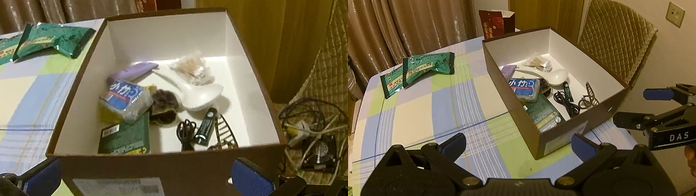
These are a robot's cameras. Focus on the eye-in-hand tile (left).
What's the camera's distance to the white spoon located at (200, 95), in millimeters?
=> 434
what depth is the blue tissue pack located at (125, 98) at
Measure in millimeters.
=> 393
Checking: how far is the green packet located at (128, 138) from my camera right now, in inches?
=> 14.7
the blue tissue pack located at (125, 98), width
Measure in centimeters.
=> 5.6
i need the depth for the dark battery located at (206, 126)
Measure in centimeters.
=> 39.1
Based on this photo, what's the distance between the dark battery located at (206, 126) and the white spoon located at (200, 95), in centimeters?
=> 6.4
